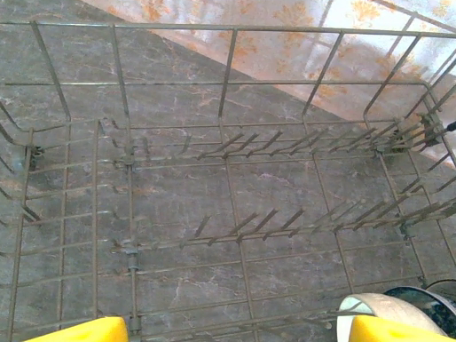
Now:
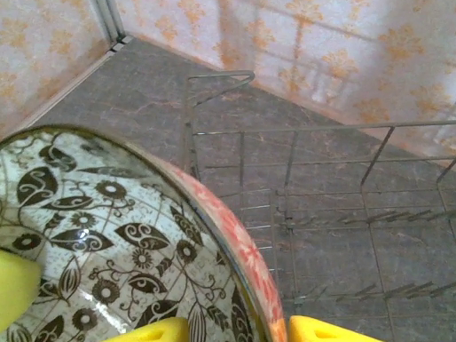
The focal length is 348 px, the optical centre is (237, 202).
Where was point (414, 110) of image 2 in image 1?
[280, 38]
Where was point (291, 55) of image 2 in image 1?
out of view
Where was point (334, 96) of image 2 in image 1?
[198, 23]
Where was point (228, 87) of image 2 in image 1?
[73, 9]
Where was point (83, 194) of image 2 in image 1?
out of view
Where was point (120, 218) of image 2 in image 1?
out of view
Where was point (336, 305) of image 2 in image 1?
[188, 255]
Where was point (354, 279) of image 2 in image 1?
[210, 225]
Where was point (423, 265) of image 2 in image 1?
[288, 206]
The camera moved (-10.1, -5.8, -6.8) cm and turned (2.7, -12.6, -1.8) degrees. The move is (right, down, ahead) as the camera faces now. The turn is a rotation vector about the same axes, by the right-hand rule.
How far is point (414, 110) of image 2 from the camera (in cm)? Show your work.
Same point in image 1: (280, 38)
Lens distortion: small
Without the rotation = (280, 38) rotated by (-2.7, 12.6, 1.8) degrees = (365, 52)
Disparity in y = 52 - 110 = -58 px
Pixels from centre = 52 - 202 = -150 px
Depth = (focal length · move down - pixels from centre · move ahead) / disparity = (348 · (-5.8) - (-150) · (-6.8)) / (-58) = (-2018.4 - 1020) / (-58) = -3038.4 / (-58) = 52.4 cm
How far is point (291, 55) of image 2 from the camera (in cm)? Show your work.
Same point in image 1: out of view, so can't triangulate
Depth by eye ≈ 56.9 cm
